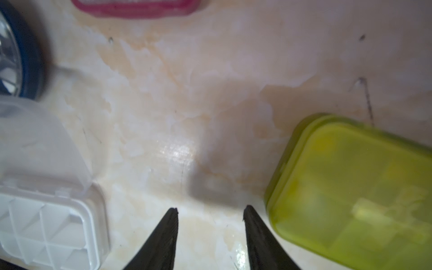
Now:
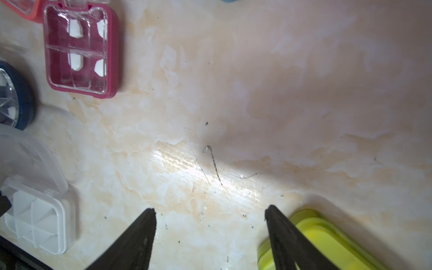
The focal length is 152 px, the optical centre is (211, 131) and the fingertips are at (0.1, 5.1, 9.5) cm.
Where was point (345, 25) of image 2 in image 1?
out of view
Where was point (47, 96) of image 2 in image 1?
[63, 47]
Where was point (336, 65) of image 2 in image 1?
out of view
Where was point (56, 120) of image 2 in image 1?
[82, 83]
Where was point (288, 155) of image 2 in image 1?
out of view
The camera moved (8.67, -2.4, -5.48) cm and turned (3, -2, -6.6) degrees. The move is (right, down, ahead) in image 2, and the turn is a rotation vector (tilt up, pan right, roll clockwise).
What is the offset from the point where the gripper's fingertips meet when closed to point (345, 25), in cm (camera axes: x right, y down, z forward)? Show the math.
Match in image 1: out of view, so can't triangulate
Depth: about 10.1 cm
Right of the camera: about 8.9 cm
Down from the camera: about -6.6 cm
From the fingertips = (right, down, depth) - fingertips = (8.9, -6.6, 10.1) - (0.1, 5.1, 9.5) = (8.8, -11.7, 0.6) cm
Between the fingers? no
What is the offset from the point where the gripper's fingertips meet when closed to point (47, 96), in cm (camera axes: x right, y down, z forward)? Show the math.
Match in image 1: (63, 47)
Lens distortion: small
With the camera's turn undone = (63, 47) rotated by (-3, 2, 6.6) degrees = (86, 44)
Disparity in y = 44 - 96 = -52 px
Pixels from centre = 44 - 131 = -87 px
Depth = (focal length * move down - pixels from centre * move ahead) / disparity = (152 * (-2.4) - (-87) * (-5.48)) / (-52) = (-364.8 - 476.76) / (-52) = -841.56 / (-52) = 16.2 cm
Right of the camera: about -17.7 cm
Down from the camera: about -3.5 cm
From the fingertips = (right, down, depth) - fingertips = (-17.7, -3.5, 16.2) - (0.1, 5.1, 9.5) = (-17.8, -8.6, 6.7) cm
Between the fingers? no
